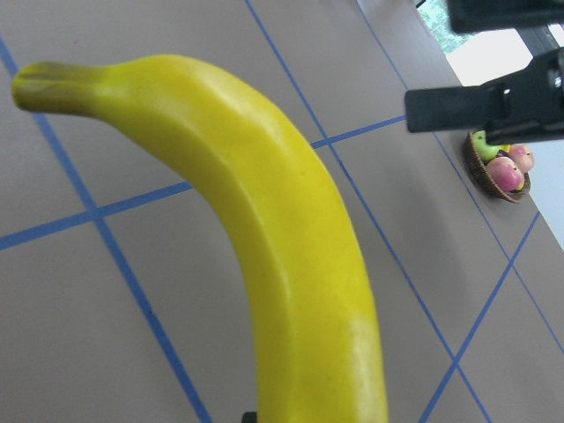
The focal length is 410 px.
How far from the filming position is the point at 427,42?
1.16 meters

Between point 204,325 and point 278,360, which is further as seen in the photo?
point 204,325

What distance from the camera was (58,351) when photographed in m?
0.31

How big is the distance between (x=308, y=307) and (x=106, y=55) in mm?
440

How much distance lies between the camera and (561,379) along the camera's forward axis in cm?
85.2

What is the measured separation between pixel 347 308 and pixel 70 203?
32.7 cm

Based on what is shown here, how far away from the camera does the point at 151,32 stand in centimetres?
50.4

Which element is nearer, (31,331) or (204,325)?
(31,331)

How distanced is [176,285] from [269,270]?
0.996 ft

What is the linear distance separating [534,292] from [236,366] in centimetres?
82.8

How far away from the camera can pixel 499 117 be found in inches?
8.26

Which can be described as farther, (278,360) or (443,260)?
(443,260)

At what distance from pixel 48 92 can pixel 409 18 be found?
120.9 centimetres

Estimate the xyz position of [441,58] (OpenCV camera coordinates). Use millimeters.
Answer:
(460, -447, 1183)

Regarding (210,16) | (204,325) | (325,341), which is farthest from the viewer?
(210,16)

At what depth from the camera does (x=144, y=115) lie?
12.4 centimetres

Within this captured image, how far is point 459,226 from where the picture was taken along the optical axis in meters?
0.83

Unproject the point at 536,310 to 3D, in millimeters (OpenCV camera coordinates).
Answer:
(565, 217, 906)

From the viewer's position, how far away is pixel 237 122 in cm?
11.8

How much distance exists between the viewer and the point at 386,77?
2.923ft

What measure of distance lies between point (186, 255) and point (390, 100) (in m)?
0.62

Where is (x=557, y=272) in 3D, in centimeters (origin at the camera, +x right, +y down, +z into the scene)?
(73.9, 16.0, 109.3)

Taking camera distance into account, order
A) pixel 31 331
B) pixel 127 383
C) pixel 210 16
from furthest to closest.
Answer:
1. pixel 210 16
2. pixel 127 383
3. pixel 31 331
